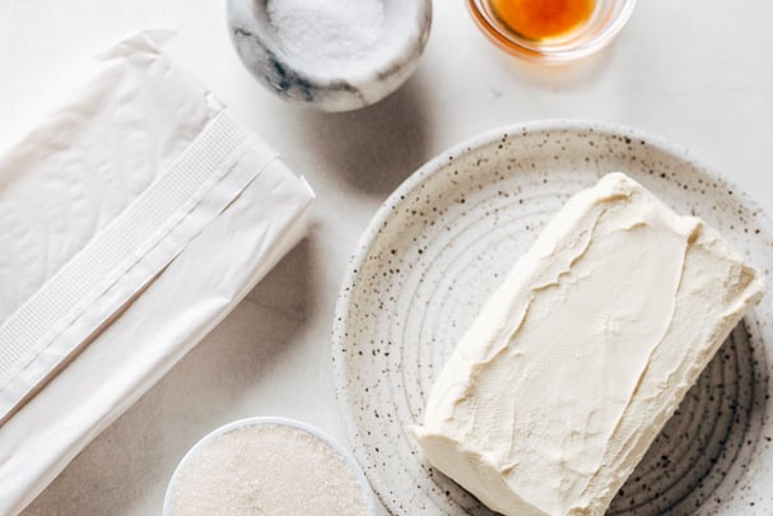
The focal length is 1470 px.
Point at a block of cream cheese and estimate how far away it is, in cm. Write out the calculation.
Location: (583, 357)
Edges: (479, 497), (687, 215)
Apparent size = √((687 - 479)² + (497 - 215)²) = 350 px
Physical size ≈ 11.3 cm
Depth = focal length · physical size / apparent size = 1470 · 11.3 / 350 = 47.5 cm
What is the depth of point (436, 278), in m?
0.514
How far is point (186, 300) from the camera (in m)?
0.497
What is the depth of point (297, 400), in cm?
52.2
